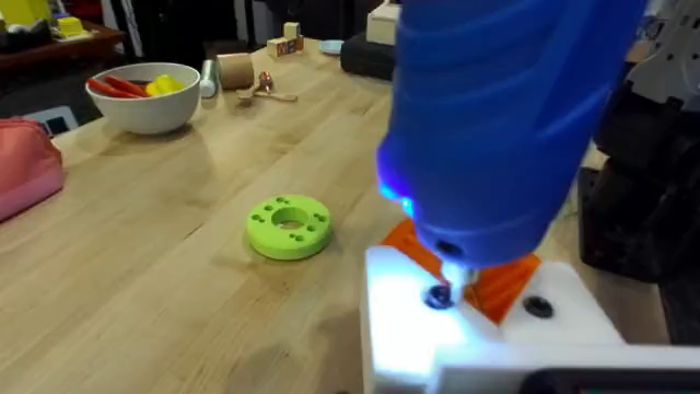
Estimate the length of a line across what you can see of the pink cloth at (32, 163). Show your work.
True size ≈ 10.0 cm
Endpoints: (32, 119), (32, 206)
Size in pixels = 206 - 119 = 87 px
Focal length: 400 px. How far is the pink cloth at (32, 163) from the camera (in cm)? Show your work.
Distance from the camera = focal length · true size / size in pixels = 400 · 10.0 / 87 = 46.0 cm
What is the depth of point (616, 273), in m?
0.399
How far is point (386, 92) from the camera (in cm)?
77.0
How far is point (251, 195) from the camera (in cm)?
47.9
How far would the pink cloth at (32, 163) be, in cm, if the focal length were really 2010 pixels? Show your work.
Distance from the camera = focal length · true size / size in pixels = 2010 · 10.0 / 87 = 231.0 cm
